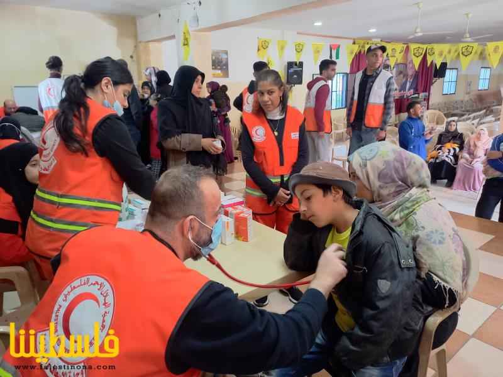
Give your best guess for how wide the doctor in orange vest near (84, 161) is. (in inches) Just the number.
16.4
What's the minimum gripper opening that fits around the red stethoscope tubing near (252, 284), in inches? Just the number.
0.4
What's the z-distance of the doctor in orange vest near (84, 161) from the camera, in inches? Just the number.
64.2
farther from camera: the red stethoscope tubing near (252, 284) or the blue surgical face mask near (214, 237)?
red stethoscope tubing
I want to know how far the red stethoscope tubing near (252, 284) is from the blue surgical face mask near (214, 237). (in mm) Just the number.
304
